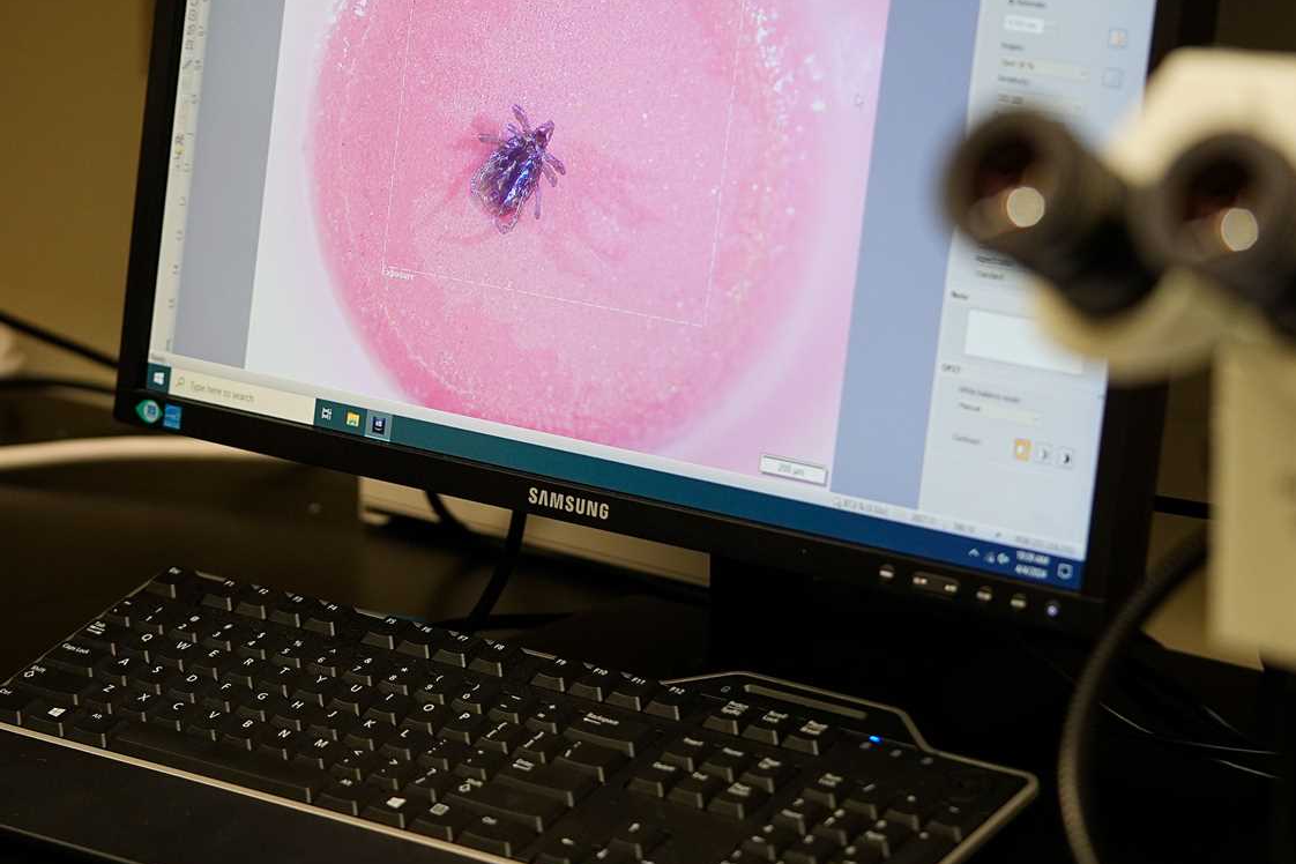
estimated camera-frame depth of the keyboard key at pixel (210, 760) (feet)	4.3
